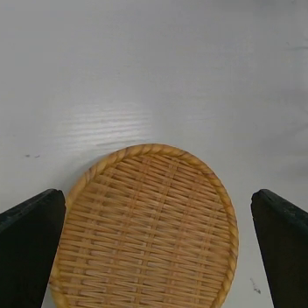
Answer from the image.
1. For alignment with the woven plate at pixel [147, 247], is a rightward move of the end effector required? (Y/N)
N.
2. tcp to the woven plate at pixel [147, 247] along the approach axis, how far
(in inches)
1.6 inches.
